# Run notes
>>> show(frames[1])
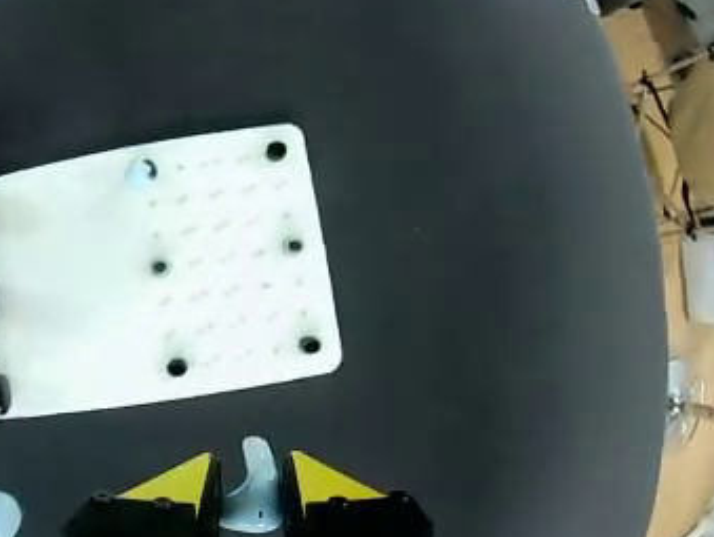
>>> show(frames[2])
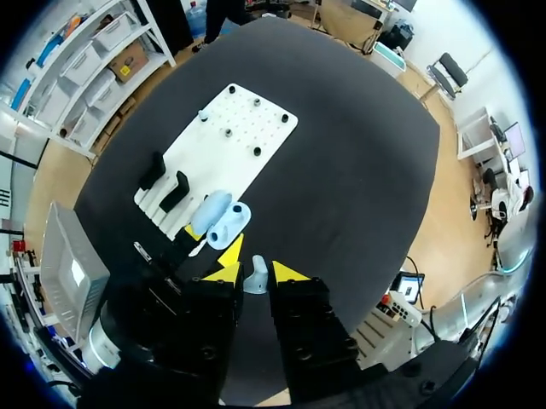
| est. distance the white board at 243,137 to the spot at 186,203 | 0.142 m |
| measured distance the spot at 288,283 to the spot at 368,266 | 0.262 m |
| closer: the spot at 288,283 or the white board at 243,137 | the spot at 288,283 |
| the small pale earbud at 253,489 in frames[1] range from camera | 0.090 m |
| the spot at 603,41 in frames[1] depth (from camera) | 0.386 m |
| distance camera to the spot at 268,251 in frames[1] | 0.260 m |
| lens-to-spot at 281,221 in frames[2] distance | 0.273 m |
